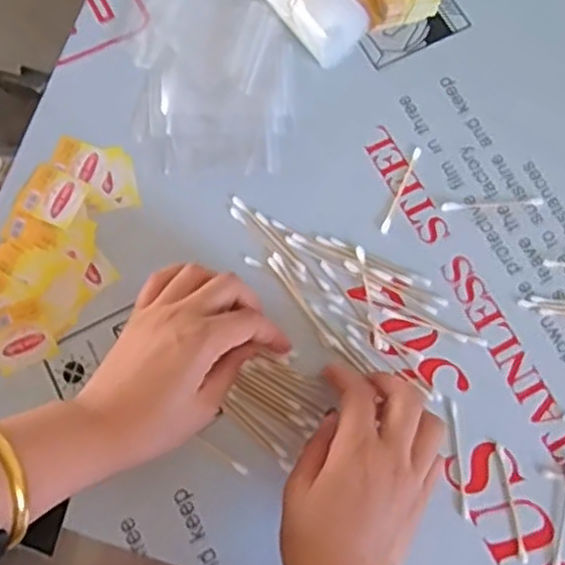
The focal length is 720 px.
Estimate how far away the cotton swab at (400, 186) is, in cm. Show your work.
Opposite edges: (419, 147), (382, 234)
True size: about 7.0 cm
Size in the image = sqrt((419 - 382)^2 + (234 - 147)^2) = 95 px
Distance = focal length * true size / size in the image = 720 * 7.0 / 95 = 53.1 cm
